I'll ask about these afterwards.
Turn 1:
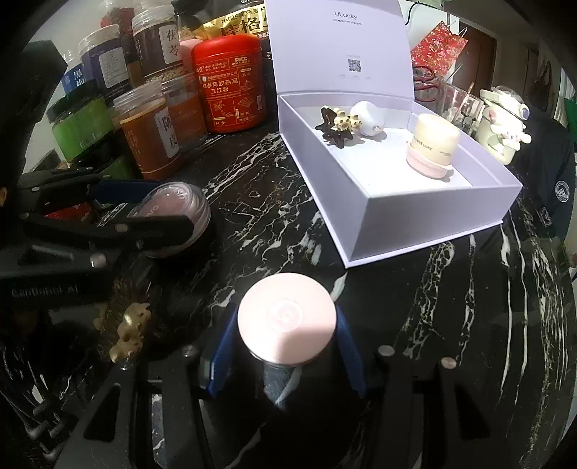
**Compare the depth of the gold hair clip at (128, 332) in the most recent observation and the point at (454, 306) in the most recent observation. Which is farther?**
the point at (454, 306) in the most recent observation

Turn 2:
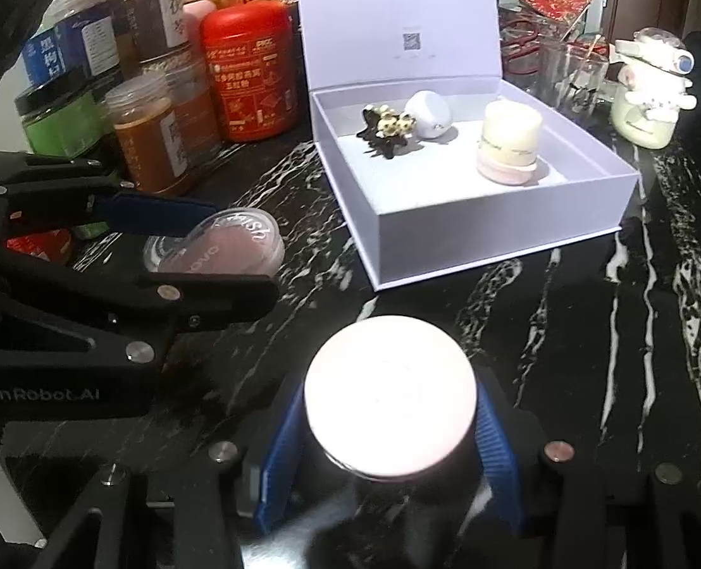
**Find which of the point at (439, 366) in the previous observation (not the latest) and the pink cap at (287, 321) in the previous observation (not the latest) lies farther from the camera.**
the pink cap at (287, 321) in the previous observation (not the latest)

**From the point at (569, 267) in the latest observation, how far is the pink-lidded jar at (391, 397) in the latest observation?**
21.5 cm

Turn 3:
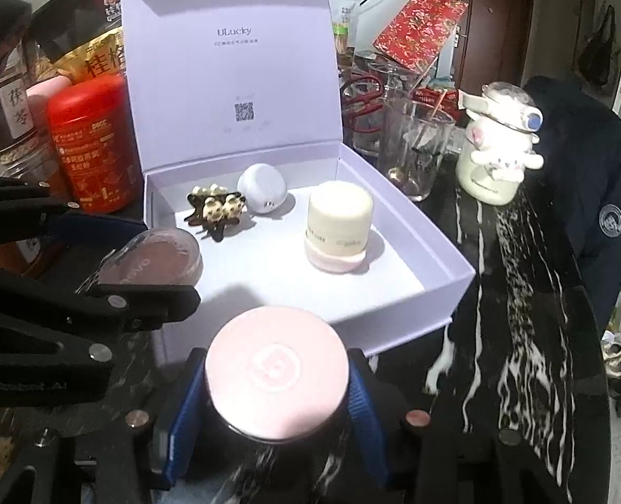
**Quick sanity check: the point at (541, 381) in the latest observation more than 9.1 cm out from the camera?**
yes

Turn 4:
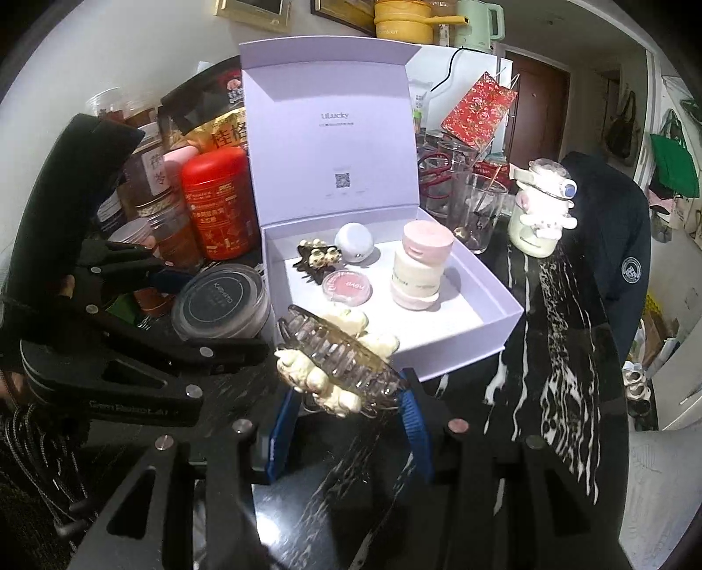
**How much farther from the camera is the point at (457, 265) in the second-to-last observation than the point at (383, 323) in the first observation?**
11.5 cm

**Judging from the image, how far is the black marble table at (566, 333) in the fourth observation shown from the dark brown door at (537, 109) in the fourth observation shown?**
394.2 cm

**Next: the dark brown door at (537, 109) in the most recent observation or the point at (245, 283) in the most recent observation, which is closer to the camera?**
the point at (245, 283) in the most recent observation

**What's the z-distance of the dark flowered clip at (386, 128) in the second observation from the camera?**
33.3 cm

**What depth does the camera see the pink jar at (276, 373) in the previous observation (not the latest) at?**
10.1 cm

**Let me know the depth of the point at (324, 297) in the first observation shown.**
11.3 cm

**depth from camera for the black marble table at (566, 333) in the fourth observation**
26.4 cm

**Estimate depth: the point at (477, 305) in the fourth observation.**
28.4 cm

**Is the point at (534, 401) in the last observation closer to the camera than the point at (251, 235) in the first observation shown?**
no

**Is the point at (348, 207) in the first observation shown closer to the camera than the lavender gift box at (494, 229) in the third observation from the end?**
yes

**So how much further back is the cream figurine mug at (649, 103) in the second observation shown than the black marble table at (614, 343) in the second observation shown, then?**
12.4 cm

